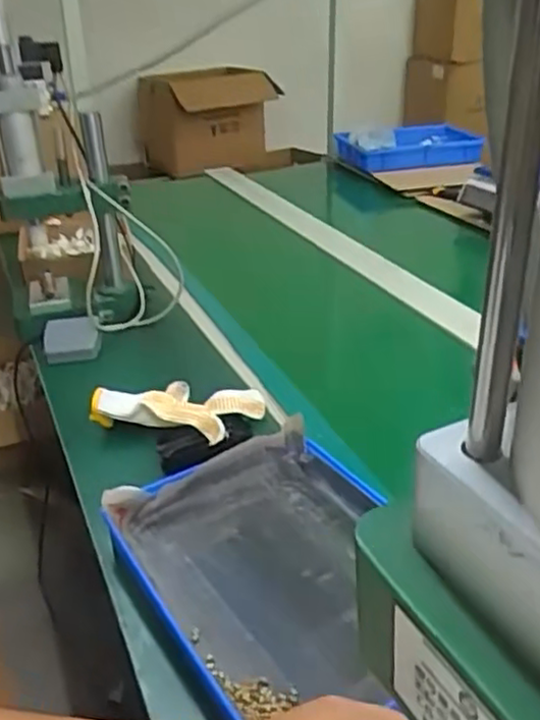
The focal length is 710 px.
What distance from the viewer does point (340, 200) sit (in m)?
1.890

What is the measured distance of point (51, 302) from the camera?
1.089 metres

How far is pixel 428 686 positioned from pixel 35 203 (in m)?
0.959

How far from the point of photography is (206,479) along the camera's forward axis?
734 mm

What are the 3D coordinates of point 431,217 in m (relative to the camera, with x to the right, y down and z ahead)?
(0.382, -0.338, 1.656)

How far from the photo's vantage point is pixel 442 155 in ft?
5.687

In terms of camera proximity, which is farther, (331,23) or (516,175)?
(331,23)

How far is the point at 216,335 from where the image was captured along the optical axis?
115.2 cm

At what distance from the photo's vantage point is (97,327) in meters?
1.054

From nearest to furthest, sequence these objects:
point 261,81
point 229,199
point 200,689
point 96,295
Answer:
1. point 200,689
2. point 96,295
3. point 229,199
4. point 261,81

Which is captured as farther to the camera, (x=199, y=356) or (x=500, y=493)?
(x=199, y=356)

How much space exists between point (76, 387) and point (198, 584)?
0.460 metres

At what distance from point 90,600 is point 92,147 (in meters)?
1.075

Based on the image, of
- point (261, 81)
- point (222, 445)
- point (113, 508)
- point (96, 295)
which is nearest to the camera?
point (113, 508)

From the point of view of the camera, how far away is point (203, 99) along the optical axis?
278.3 cm

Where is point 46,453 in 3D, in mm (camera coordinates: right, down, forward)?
(-580, 242, 1845)

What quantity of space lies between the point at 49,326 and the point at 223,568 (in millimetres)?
552

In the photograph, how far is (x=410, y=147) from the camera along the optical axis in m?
1.722

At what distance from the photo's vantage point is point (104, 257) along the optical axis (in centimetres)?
115.2

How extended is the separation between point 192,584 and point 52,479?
129.2 centimetres

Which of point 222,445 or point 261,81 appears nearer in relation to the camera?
point 222,445

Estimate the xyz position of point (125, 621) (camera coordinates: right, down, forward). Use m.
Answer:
(-0.124, 0.225, 0.616)

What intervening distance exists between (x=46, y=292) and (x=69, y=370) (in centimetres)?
15.9
